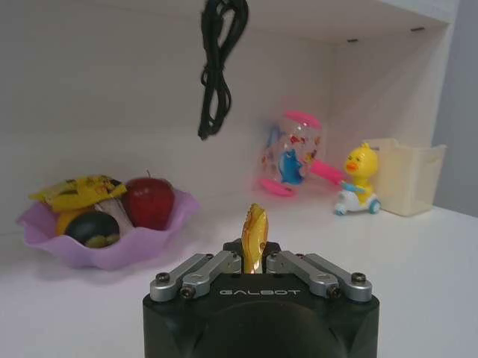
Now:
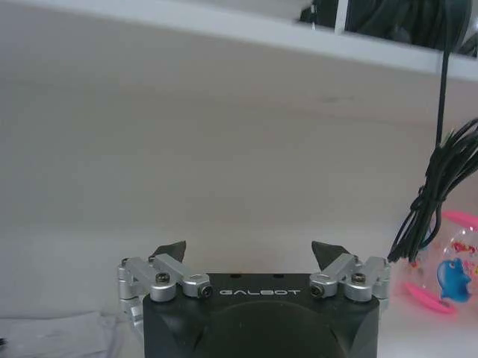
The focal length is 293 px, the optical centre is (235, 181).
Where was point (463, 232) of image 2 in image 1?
[299, 128]
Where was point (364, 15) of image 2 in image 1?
out of view
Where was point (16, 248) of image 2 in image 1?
out of view
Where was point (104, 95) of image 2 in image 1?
out of view
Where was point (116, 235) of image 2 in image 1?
out of view
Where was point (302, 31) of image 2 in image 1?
out of view
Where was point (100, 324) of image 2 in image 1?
out of view
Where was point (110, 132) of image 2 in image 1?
out of view
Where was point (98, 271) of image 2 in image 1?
out of view
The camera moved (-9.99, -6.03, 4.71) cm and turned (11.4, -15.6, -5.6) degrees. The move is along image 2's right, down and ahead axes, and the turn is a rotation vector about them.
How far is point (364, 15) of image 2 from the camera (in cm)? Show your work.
Match in image 1: out of view, so can't triangulate
Depth ~ 25.5 cm
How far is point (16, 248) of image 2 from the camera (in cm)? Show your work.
Match in image 1: out of view, so can't triangulate
Depth ~ 40.2 cm
